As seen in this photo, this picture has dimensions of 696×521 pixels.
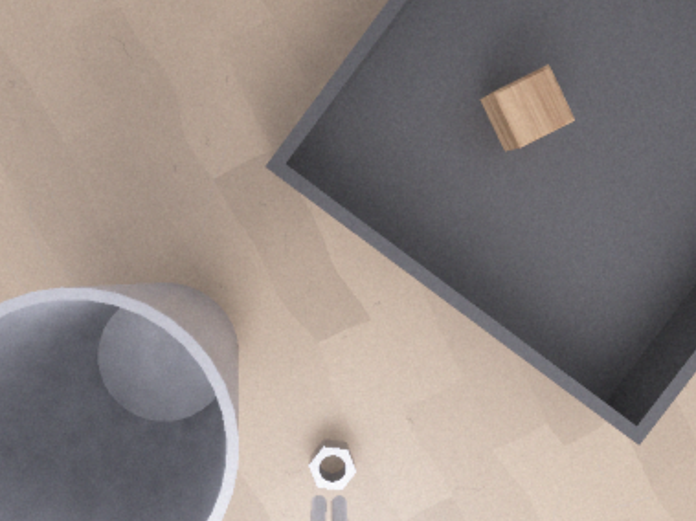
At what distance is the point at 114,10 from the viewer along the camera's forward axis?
24.7 cm

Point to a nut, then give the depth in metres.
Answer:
(327, 477), 0.264 metres

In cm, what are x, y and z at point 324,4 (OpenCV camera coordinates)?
(-0.9, -9.9, 25.0)

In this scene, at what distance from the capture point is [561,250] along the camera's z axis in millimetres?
260

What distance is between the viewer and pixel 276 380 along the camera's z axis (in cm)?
26.4

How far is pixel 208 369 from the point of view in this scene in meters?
0.165

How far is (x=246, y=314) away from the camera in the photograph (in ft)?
0.856

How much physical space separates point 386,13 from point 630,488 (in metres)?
0.210

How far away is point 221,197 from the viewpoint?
25.6cm

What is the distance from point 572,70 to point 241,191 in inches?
5.37

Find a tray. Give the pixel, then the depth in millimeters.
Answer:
[651,144], 257 millimeters

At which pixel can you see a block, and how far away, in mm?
[527,109], 232 mm

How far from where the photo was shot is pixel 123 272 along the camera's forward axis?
258 mm

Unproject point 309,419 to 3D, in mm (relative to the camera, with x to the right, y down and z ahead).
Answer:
(-15, 63, 266)

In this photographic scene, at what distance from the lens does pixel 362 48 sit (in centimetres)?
22.3

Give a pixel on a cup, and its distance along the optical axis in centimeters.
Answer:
(81, 433), 23.0 centimeters
